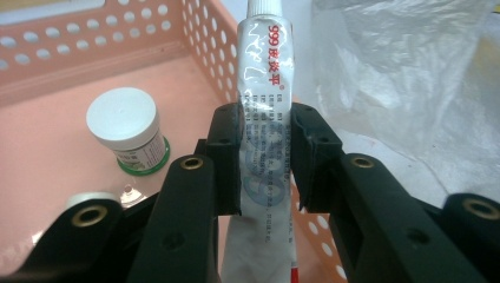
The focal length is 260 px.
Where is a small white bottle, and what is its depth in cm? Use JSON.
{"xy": [122, 113], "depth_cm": 15.4}
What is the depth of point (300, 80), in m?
0.254
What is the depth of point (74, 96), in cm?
21.7
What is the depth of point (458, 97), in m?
0.267
